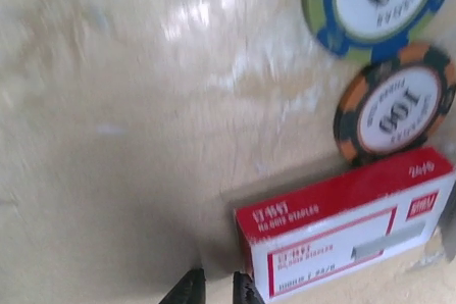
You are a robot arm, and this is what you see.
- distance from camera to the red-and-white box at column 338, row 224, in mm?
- about 129 mm
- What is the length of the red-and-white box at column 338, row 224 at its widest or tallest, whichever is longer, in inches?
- about 2.7 in
